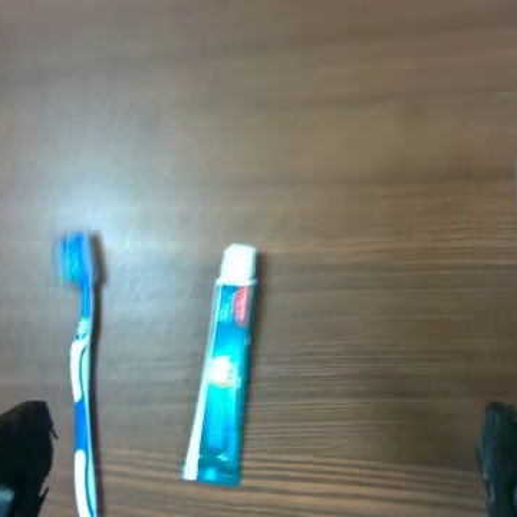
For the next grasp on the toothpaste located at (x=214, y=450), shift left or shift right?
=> Left
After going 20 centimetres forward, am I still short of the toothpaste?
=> No
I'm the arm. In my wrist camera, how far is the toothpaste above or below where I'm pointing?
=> Down: 15.3 centimetres
